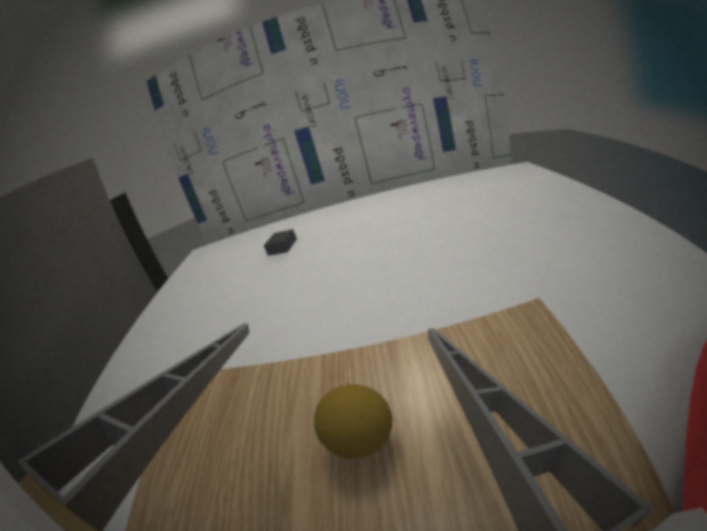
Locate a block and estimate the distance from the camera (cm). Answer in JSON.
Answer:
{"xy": [280, 242], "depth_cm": 37.3}

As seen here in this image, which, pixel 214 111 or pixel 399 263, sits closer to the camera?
pixel 399 263

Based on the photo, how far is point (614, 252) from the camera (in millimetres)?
193

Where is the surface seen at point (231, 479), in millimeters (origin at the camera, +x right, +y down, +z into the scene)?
(-73, 127, 124)

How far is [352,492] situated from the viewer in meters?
0.110

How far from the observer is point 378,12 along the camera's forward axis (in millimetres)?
394

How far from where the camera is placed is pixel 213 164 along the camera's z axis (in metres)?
0.527

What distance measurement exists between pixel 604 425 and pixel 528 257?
174 mm

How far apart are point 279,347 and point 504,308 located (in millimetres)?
182

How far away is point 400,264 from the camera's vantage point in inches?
11.13

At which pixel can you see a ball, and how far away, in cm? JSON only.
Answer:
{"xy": [352, 422], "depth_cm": 11.1}

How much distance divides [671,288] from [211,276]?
54.8 centimetres

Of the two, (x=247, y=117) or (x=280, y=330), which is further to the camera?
(x=247, y=117)

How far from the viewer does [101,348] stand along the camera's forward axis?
376mm

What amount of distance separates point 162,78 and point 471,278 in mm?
683

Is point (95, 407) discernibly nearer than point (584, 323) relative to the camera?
No

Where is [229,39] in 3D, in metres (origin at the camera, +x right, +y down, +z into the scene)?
(-0.249, -0.447, 0.399)

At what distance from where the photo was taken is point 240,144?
0.514m

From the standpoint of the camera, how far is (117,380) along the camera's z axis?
22.4 centimetres
